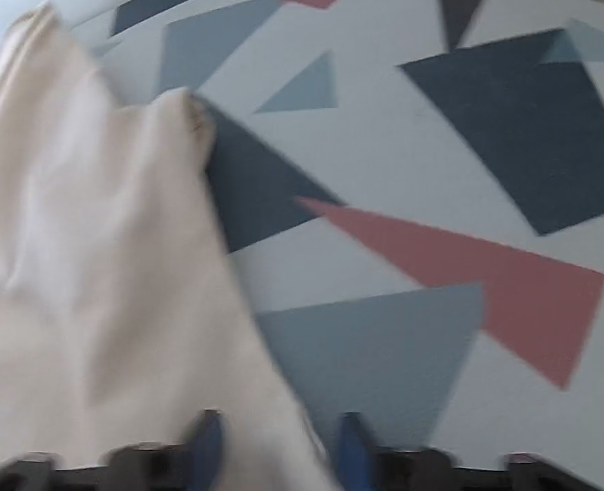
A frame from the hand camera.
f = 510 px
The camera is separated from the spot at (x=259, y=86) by 31.2 centimeters.
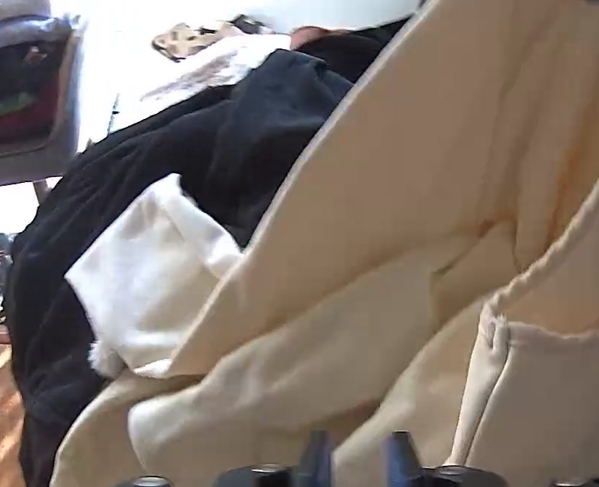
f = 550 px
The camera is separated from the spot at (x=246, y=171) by 39.4 centimeters.
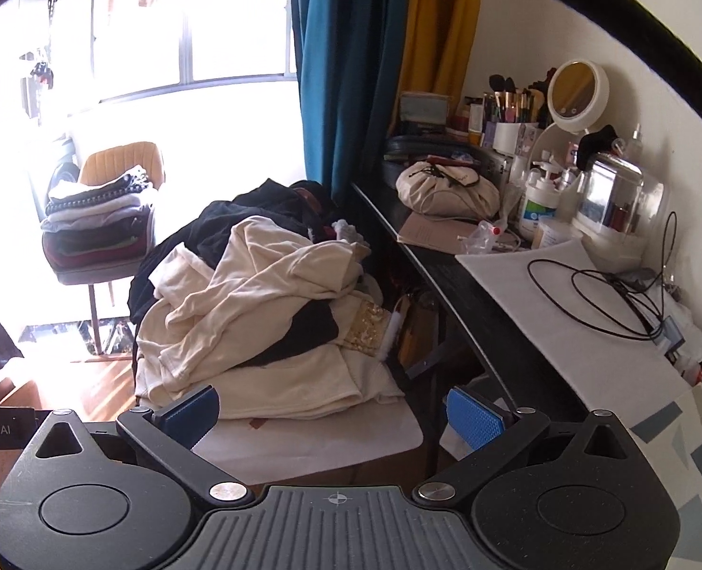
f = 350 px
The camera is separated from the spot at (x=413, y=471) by 90.0 centimeters.
